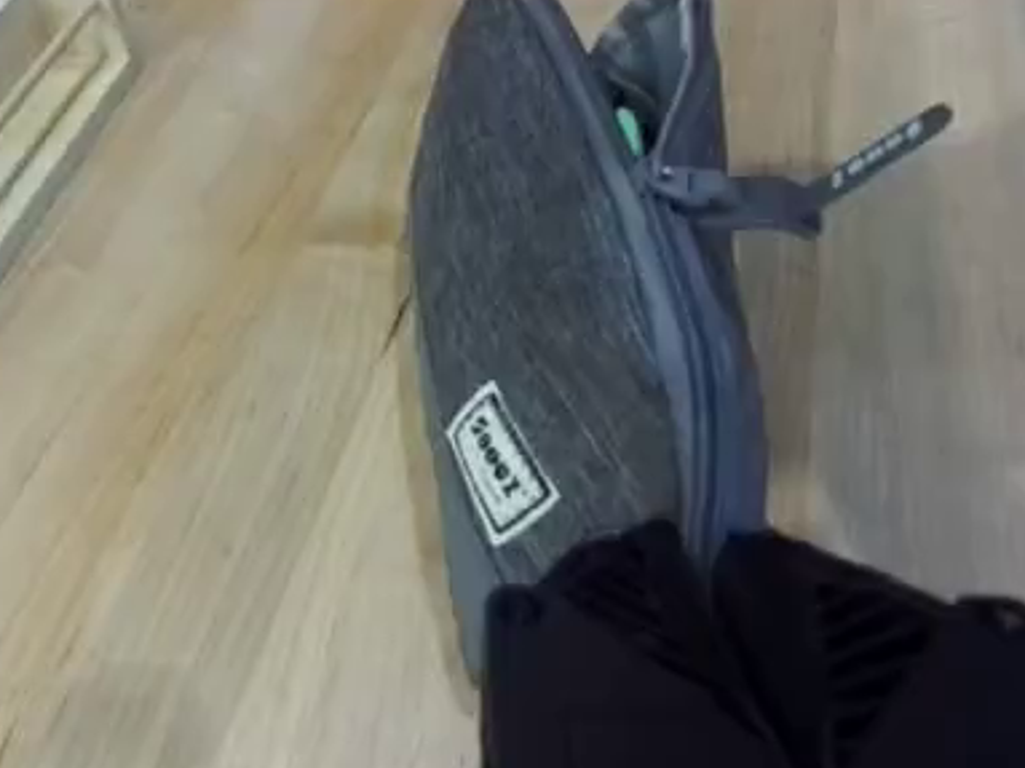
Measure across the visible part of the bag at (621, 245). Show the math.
Physical size ≈ 16.6 cm
Opposite edges: (455, 612), (713, 44)
Size in pixels = sqrt((713 - 455)^2 + (612 - 44)^2) = 624 px
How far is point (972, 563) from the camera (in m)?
0.265
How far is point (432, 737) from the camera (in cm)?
24.3
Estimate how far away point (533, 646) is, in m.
0.130
